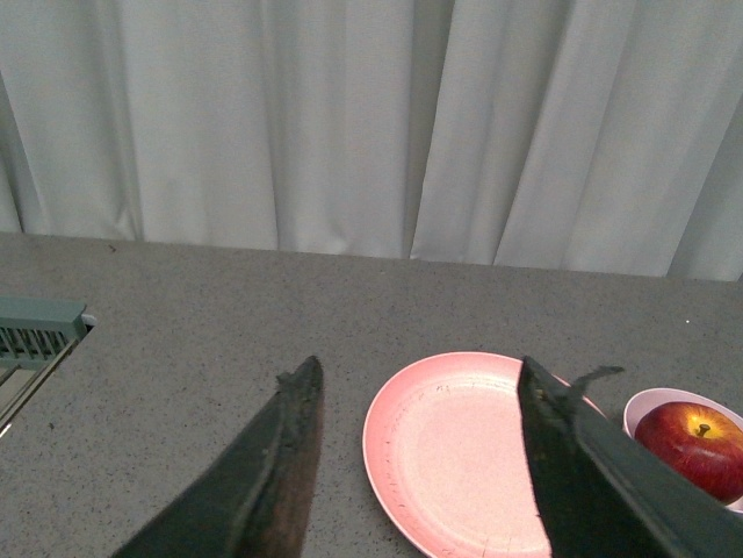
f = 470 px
What translation of the gripper, in its own frame, lands the fingertips on the apple at <697, 446>?
(A) left by 24 centimeters, down by 22 centimeters, forward by 17 centimeters (B) left by 24 centimeters, up by 22 centimeters, forward by 17 centimeters (C) right by 24 centimeters, down by 22 centimeters, forward by 17 centimeters (D) right by 24 centimeters, up by 22 centimeters, forward by 17 centimeters
(C)
Could you tell me the side and height adjustment to line the gripper up with the plate at <453, 446>?
(A) right by 6 centimeters, down by 26 centimeters (B) left by 6 centimeters, up by 26 centimeters (C) left by 6 centimeters, down by 26 centimeters (D) right by 6 centimeters, up by 26 centimeters
(A)
How far is the plate at <453, 446> in front of your fingers, counting only the direction they point?
(A) 12 centimeters (B) 21 centimeters
(B)
